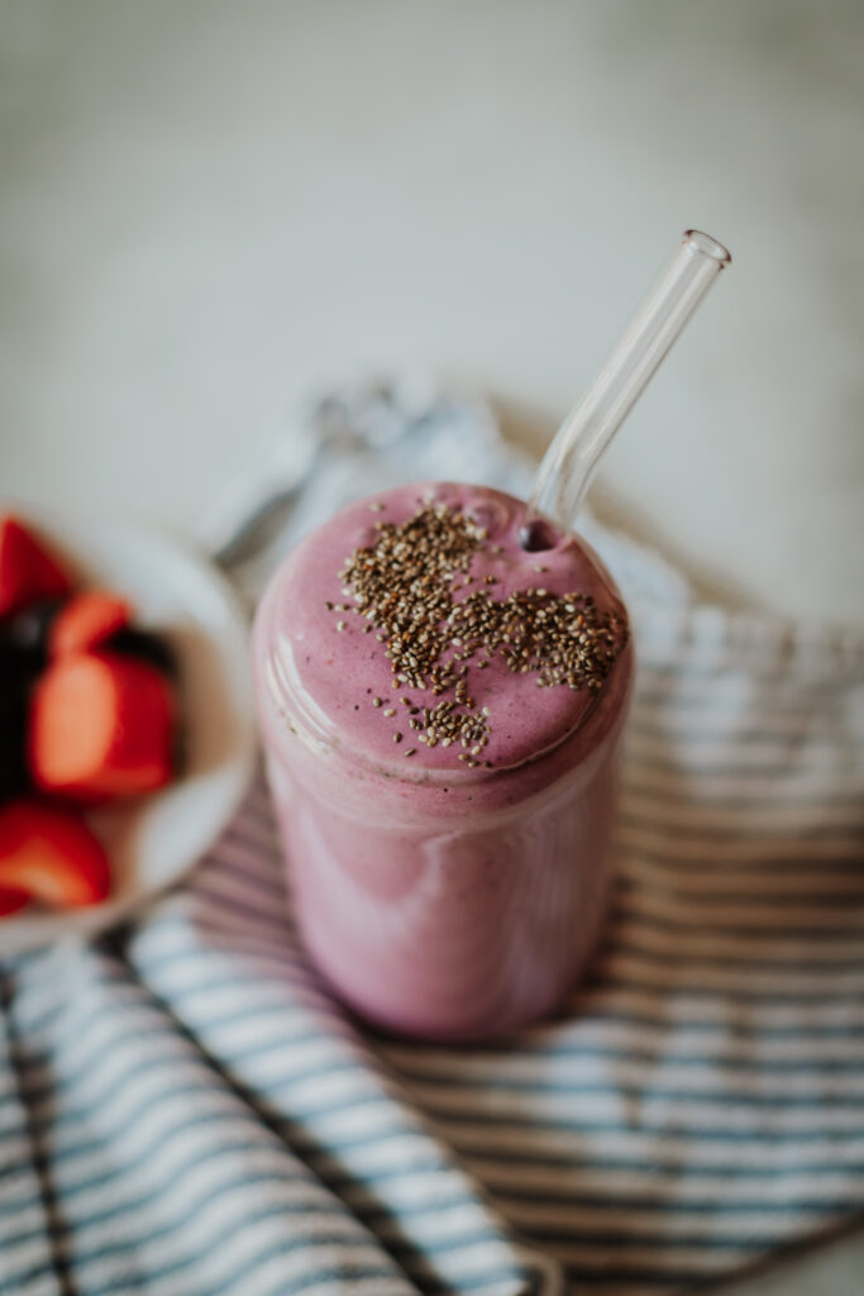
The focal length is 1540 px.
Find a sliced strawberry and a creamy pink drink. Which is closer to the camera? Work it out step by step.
Sliced strawberry: pixel (101, 727), depth ≈ 36.7 cm
Creamy pink drink: pixel (445, 756), depth ≈ 27.3 cm
Comparison: 27.3 < 36.7
Closer: creamy pink drink
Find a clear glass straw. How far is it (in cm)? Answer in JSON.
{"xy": [621, 385], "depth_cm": 28.1}
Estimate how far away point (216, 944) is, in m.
0.370
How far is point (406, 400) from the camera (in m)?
0.441
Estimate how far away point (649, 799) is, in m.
0.396
